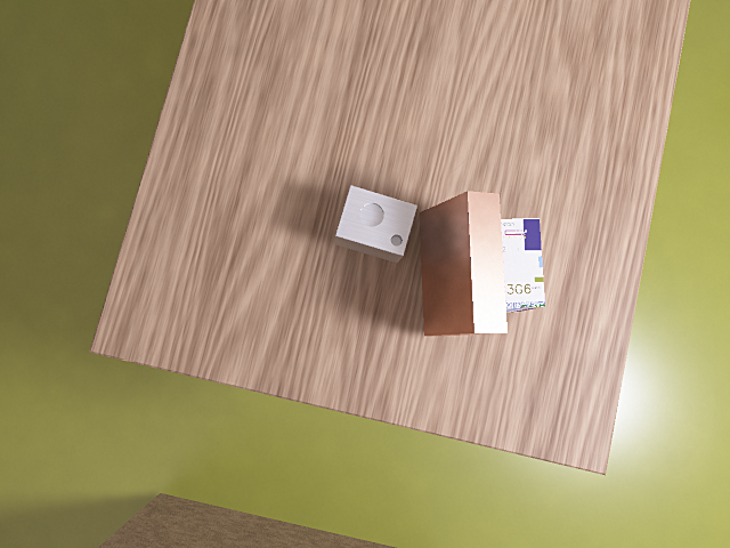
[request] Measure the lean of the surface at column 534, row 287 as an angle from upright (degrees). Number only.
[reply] 90
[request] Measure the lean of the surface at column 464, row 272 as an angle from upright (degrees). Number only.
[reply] 20
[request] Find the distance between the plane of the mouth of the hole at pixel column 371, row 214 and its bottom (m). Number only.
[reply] 0.005
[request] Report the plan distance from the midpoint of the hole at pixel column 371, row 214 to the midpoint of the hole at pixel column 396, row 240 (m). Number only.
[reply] 0.038
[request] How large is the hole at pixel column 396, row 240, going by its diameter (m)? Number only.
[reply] 0.012
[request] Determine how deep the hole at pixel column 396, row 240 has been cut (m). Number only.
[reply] 0.011
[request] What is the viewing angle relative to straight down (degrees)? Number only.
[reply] 8
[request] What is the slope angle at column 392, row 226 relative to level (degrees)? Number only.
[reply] 0
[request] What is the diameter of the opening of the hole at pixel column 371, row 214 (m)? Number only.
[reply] 0.026
